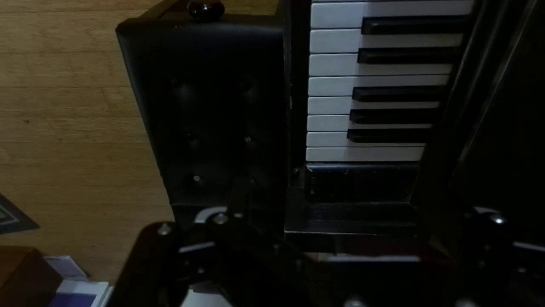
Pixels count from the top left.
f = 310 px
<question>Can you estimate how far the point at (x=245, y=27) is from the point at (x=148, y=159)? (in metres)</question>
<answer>approx. 1.02 meters</answer>
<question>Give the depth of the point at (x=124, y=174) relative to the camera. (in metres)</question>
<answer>approx. 1.49 meters</answer>
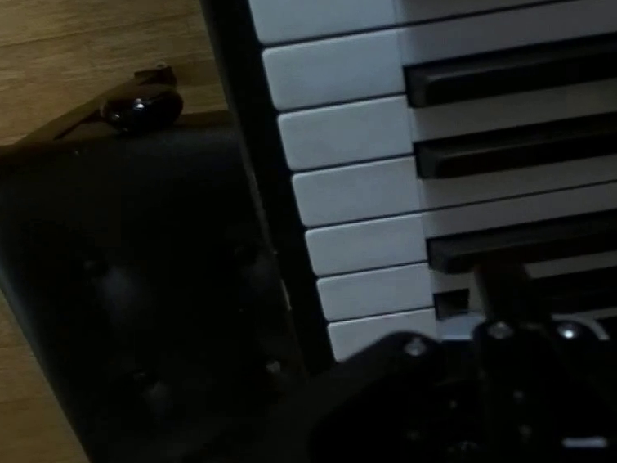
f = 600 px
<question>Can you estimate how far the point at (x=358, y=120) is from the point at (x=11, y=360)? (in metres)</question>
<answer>approx. 1.28 meters</answer>
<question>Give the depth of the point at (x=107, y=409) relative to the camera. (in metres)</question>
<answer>approx. 0.68 meters</answer>
